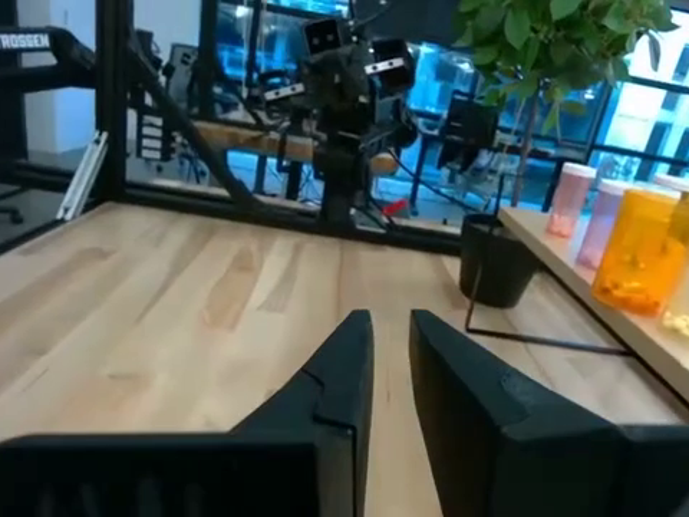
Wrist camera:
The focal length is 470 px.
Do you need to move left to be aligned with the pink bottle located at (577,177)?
nope

